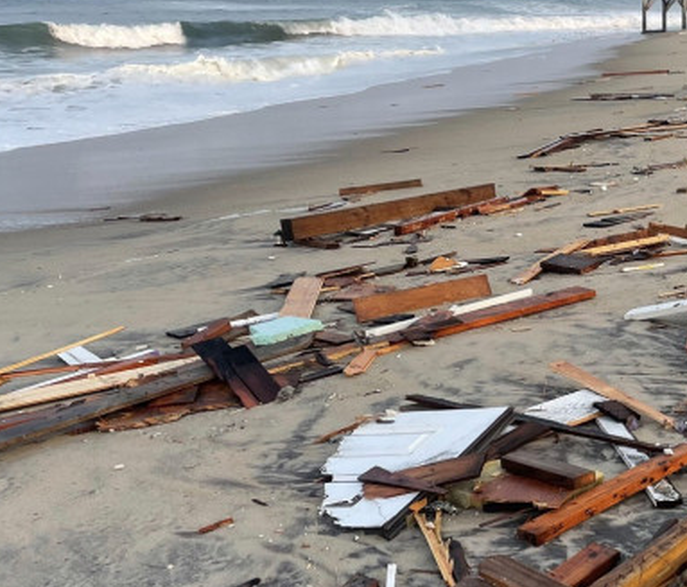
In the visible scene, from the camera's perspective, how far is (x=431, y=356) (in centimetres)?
582

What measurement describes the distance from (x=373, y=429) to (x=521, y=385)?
0.89 meters

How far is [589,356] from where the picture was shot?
18.1 ft

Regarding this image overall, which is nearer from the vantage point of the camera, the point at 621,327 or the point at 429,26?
the point at 621,327

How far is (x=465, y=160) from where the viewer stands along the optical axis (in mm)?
13239

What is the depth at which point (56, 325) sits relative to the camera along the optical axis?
728 centimetres

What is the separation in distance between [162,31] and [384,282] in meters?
45.3

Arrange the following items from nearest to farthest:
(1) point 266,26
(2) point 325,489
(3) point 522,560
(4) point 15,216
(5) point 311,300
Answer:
(3) point 522,560 < (2) point 325,489 < (5) point 311,300 < (4) point 15,216 < (1) point 266,26

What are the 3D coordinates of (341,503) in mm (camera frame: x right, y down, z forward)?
(-6, 804, 4167)

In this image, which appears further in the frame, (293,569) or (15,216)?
(15,216)

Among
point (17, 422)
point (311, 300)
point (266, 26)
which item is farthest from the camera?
point (266, 26)

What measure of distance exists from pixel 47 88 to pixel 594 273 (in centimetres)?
2153

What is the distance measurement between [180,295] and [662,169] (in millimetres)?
5398

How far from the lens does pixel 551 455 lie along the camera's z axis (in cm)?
440

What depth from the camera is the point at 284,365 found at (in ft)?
19.3

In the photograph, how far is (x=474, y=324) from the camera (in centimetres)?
620

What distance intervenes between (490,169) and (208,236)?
3.74 meters

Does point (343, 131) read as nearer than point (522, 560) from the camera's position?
No

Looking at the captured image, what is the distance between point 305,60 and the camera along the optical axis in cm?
3442

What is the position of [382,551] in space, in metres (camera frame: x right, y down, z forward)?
(0.14, 0.91, 3.83)

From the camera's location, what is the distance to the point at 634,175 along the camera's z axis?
10.6m

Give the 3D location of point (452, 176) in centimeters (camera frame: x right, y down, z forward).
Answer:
(123, -131, 1199)

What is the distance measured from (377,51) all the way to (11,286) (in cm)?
3345
